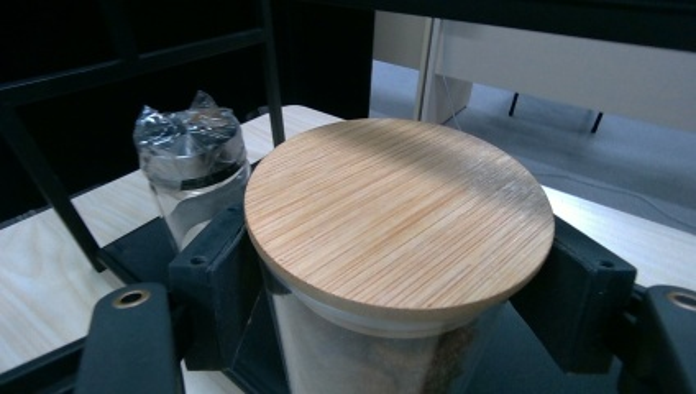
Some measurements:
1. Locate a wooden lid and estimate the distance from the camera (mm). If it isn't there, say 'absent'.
(398, 222), 70mm
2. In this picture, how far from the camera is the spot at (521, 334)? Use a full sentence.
The spot at (521, 334) has a depth from the camera of 218mm.
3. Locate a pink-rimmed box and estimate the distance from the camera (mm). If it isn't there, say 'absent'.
absent
